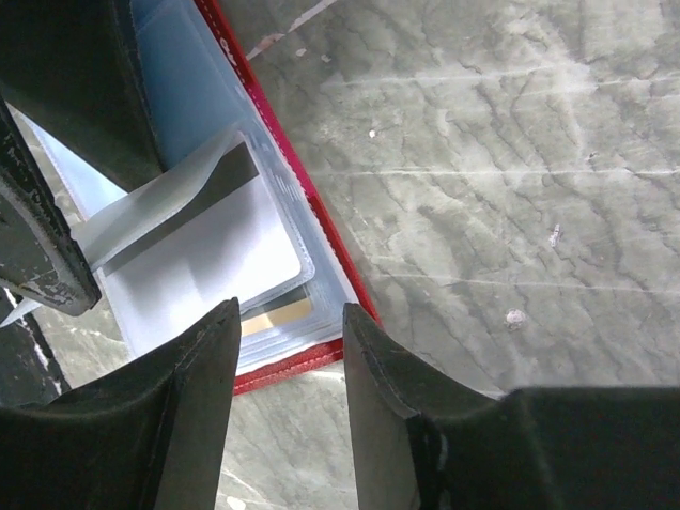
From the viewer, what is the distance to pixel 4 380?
25.7 cm

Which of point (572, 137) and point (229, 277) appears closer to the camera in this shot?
point (572, 137)

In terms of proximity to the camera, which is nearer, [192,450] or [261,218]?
[192,450]

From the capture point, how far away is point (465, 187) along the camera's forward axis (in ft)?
0.486

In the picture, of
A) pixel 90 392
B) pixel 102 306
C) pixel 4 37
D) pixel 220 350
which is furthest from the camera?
pixel 102 306

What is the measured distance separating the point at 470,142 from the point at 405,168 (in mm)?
21

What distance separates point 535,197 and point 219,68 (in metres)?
0.111

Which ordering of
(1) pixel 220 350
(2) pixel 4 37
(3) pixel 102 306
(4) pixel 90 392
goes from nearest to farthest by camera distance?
(4) pixel 90 392 < (1) pixel 220 350 < (2) pixel 4 37 < (3) pixel 102 306

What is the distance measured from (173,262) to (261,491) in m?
0.117

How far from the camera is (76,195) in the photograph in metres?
0.200

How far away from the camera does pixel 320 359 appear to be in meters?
0.178

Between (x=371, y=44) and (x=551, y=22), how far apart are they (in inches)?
1.98

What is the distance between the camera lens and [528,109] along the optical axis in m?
0.137

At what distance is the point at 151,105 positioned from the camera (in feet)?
0.542

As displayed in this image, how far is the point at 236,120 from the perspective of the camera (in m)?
0.159

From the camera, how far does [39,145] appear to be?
0.202 meters

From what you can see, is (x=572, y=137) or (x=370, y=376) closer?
(x=370, y=376)

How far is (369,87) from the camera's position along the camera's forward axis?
5.87 inches

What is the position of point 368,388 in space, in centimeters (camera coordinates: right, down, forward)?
(0.5, 2.4, 8.3)

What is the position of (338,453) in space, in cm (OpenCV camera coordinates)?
(-0.1, 8.2, 19.2)

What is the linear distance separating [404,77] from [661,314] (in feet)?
0.338

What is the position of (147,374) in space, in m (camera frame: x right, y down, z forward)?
(-0.035, 0.022, 0.083)

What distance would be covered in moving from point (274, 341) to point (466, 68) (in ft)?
0.368
